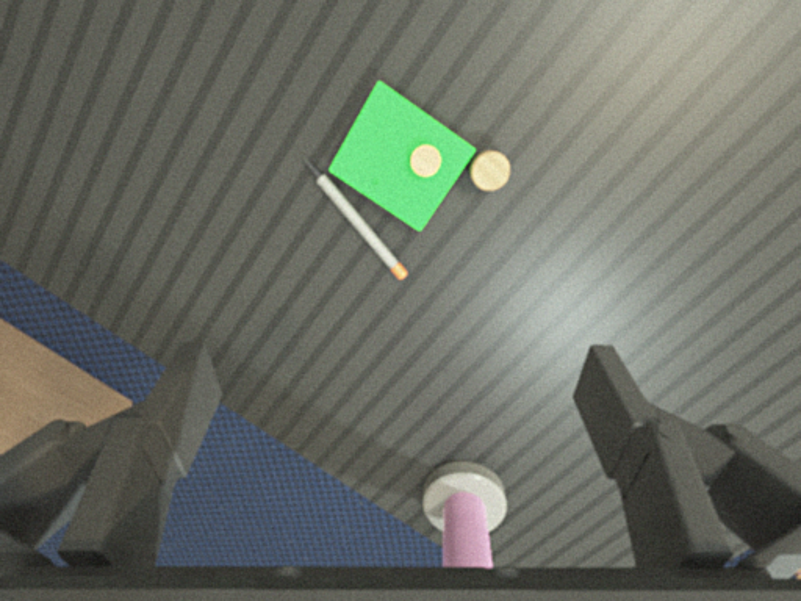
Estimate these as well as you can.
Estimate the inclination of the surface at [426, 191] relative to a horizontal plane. 0°.
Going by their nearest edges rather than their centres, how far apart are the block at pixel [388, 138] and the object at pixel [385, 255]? 0.010 m.
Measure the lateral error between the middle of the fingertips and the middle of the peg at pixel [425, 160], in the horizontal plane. 0.045 m.
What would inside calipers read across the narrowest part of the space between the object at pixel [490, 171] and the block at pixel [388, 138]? 0.005 m.
